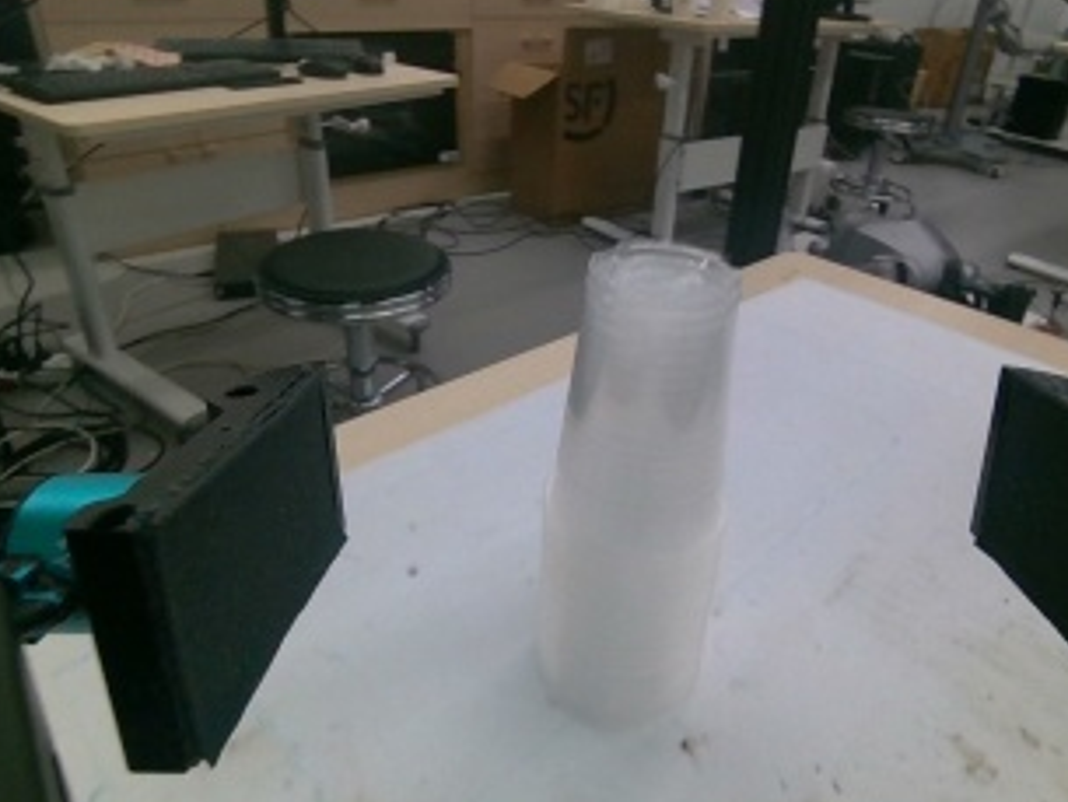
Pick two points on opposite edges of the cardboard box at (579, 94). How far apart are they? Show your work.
True size ≈ 63.0 cm
Edge pixels: (579, 29), (579, 215)
Size in the image = 215 - 29 = 186 px
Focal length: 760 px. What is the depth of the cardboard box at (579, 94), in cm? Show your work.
Distance from the camera = focal length * true size / size in the image = 760 * 63.0 / 186 = 257.4 cm
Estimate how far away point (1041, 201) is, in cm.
349.7
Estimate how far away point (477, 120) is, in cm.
289.0
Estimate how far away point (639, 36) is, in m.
2.60
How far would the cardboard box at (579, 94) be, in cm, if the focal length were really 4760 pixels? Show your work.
Distance from the camera = focal length * true size / size in the image = 4760 * 63.0 / 186 = 1612.3 cm
